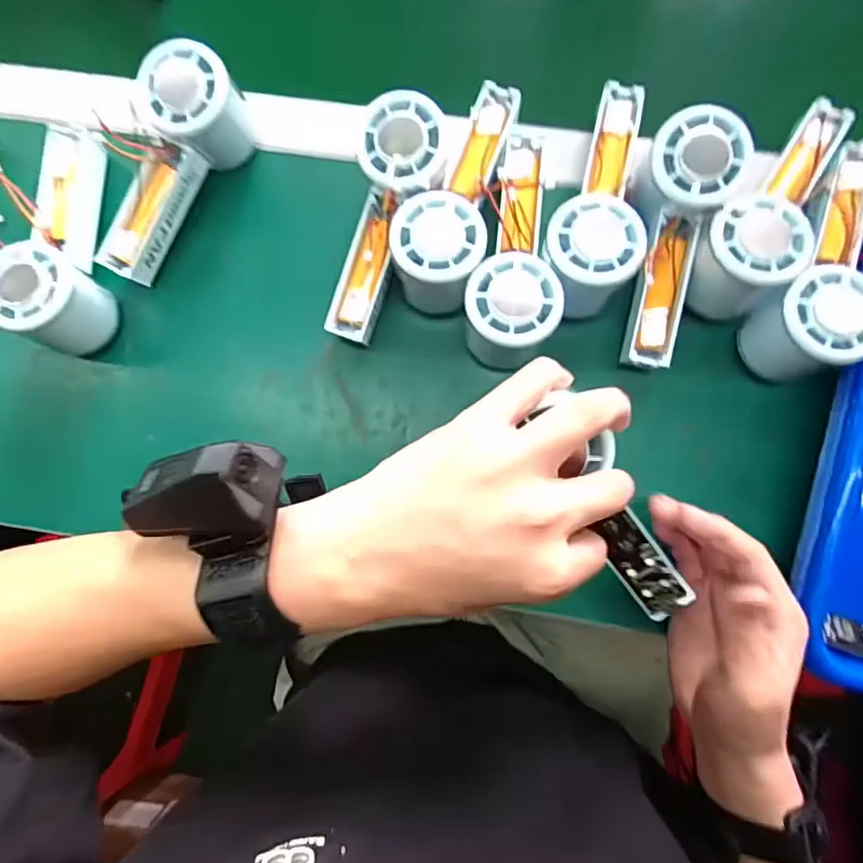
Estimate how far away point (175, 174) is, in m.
0.34
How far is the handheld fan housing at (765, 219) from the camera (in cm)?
34.5
